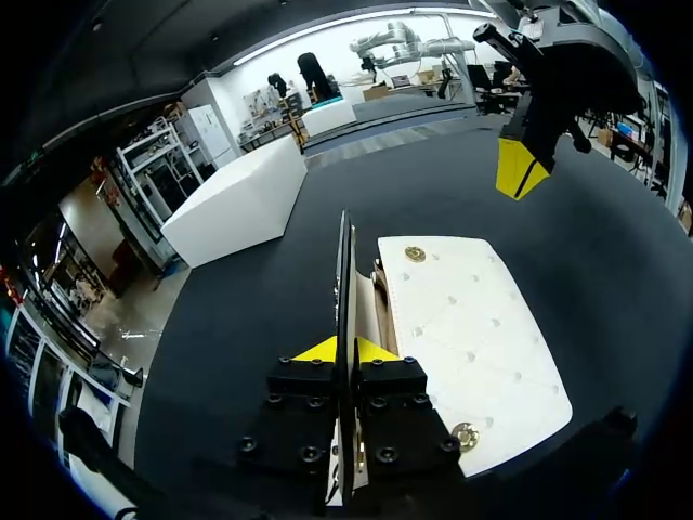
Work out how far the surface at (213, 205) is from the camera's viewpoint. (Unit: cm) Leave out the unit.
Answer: 41.4
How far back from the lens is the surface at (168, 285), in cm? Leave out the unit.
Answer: 270.6
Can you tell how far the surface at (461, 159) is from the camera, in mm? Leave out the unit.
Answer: 487
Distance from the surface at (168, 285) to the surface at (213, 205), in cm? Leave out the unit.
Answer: 337.9
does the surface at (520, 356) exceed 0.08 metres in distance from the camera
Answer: yes
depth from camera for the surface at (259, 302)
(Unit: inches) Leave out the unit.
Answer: 13.7
